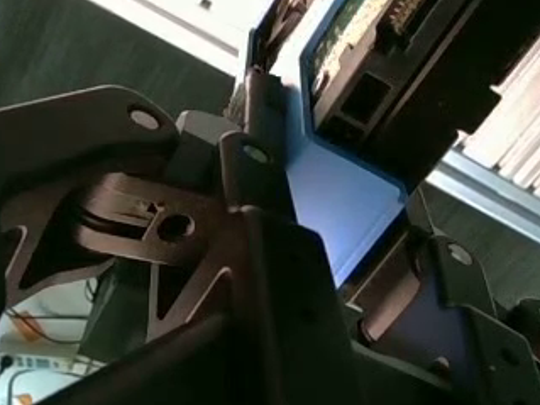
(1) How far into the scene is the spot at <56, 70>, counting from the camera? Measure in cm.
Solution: 137.7
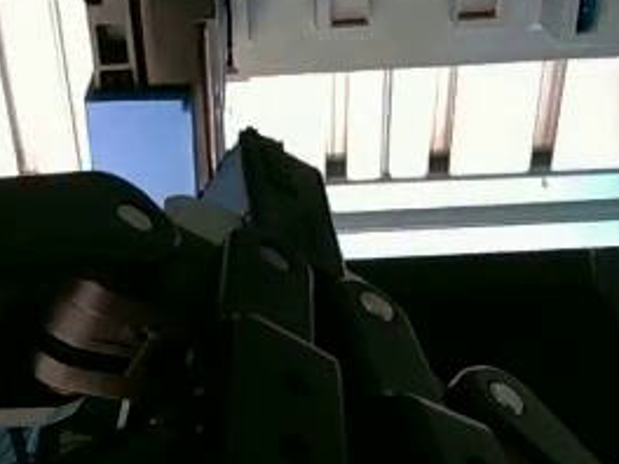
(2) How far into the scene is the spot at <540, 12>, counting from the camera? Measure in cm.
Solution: 32.7
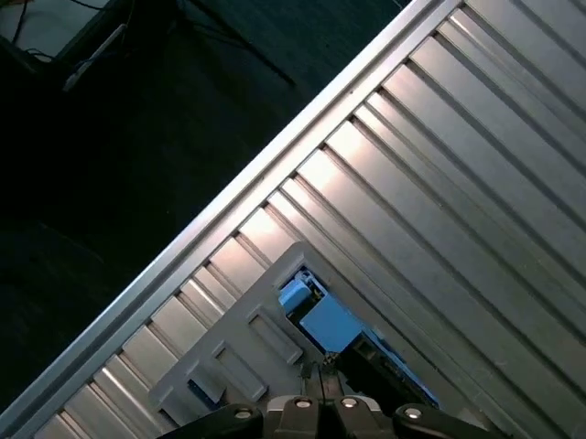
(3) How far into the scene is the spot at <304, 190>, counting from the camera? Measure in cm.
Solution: 34.8
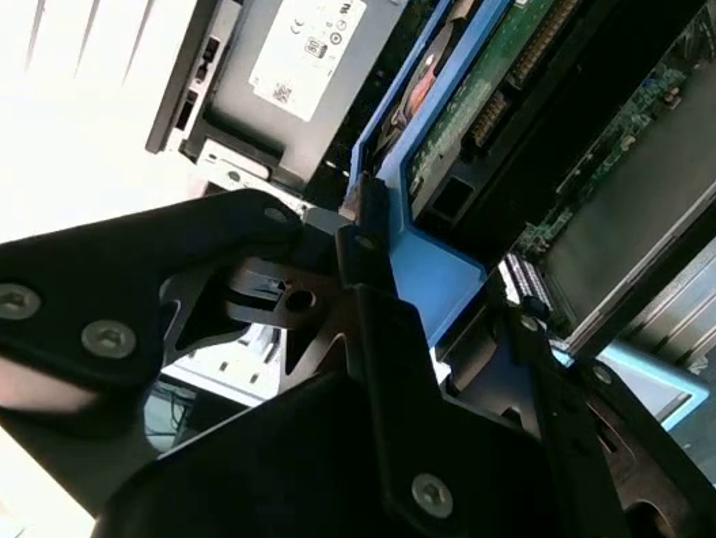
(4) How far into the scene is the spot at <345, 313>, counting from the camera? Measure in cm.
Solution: 9.4
